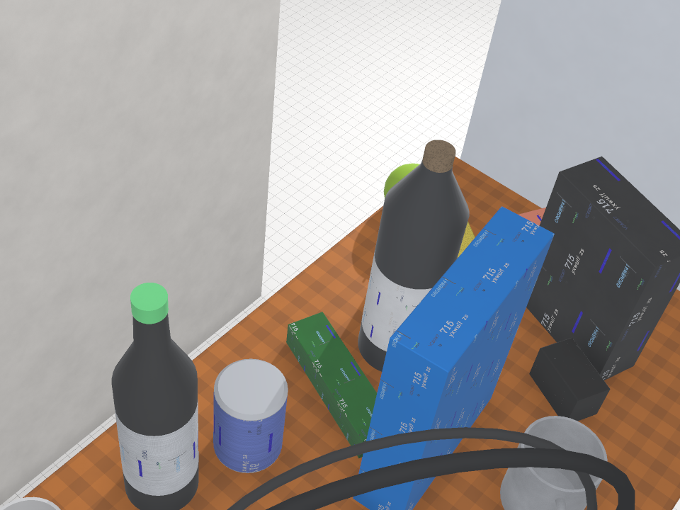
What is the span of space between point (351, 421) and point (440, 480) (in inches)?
4.53

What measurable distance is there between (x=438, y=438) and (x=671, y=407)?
48.7 cm

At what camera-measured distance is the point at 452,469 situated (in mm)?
650

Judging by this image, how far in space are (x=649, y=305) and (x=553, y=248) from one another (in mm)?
131

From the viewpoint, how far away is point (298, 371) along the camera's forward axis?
111.1 centimetres

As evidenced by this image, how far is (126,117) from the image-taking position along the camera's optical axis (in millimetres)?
1339

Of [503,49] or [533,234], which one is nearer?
[533,234]

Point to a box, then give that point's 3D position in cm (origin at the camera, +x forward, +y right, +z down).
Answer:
(453, 350), at (80.1, 9.5, 8.0)

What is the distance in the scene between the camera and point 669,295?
1.062m

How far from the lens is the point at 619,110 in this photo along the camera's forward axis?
1251mm

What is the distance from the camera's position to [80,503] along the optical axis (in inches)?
38.35

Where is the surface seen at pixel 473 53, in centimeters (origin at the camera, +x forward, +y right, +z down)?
(266.5, 37.1, -56.0)

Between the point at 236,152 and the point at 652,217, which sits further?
the point at 236,152

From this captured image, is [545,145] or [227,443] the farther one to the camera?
[545,145]

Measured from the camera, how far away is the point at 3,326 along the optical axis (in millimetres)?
1374

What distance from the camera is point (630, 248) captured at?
1.009m

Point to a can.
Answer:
[249,415]

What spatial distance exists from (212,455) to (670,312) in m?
0.614

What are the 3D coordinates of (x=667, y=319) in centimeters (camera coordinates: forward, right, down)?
(122.4, 41.8, 8.3)
